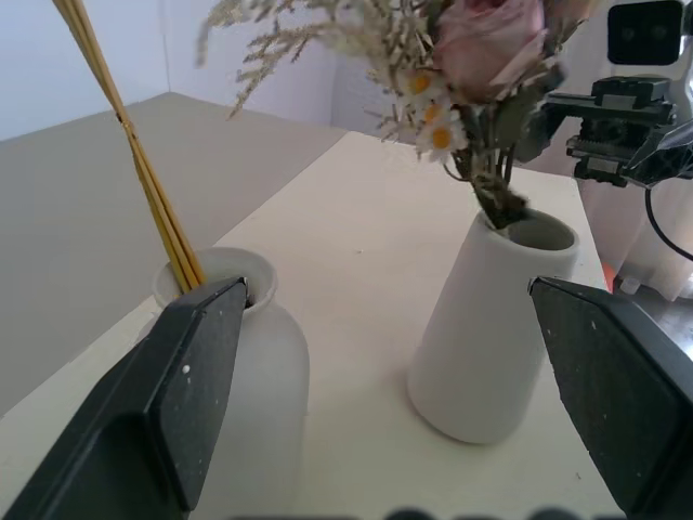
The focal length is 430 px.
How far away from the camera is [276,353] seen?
0.570 ft

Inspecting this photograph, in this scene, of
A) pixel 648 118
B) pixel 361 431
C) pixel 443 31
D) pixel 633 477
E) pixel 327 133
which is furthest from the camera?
pixel 327 133

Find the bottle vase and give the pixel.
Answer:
(249, 359)

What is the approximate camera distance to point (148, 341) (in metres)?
0.068

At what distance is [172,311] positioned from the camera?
0.076 metres

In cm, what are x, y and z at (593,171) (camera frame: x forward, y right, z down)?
(25.9, 15.1, -5.6)

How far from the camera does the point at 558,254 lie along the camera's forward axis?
0.214 meters

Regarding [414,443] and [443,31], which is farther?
[414,443]

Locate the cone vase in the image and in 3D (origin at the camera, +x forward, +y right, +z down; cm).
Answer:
(488, 325), at (23.3, 7.7, 3.4)

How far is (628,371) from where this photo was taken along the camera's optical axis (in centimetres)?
6.7

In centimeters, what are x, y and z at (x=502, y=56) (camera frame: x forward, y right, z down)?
(17.6, 6.5, -8.6)

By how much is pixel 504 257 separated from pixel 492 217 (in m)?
0.030

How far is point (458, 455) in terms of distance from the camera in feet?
0.882

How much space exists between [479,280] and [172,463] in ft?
0.631

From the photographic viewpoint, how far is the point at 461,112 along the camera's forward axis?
7.66 inches

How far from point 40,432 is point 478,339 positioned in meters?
0.270

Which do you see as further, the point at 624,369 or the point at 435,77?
the point at 435,77

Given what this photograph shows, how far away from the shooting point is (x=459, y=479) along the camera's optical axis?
25.6cm

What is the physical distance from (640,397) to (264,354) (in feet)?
0.426
